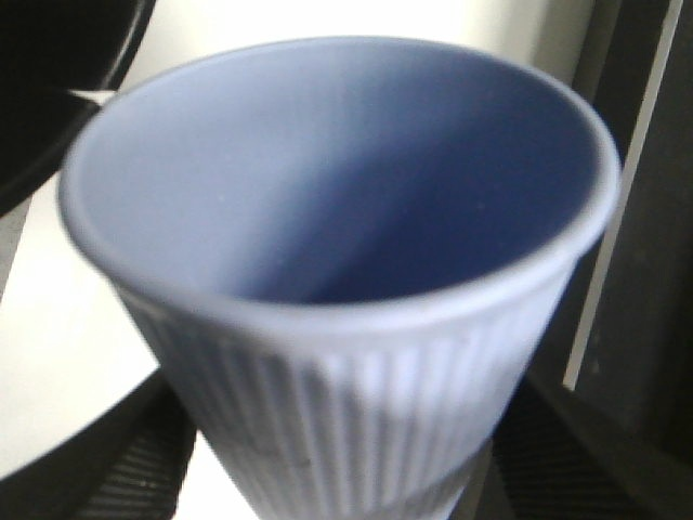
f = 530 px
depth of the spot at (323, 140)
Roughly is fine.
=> Looks like 5 in.
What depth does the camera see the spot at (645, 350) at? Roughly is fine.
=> Around 12 in.
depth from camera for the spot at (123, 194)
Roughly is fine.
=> Somewhere near 3 in.
